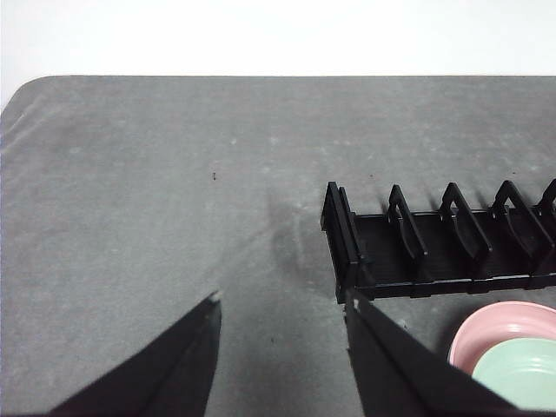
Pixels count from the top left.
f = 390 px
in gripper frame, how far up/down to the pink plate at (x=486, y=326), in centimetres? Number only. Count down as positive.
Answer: 18.9
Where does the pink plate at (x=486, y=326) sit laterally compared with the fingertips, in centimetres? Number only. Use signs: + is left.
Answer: -21.0
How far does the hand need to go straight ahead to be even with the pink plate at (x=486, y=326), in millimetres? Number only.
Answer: 240
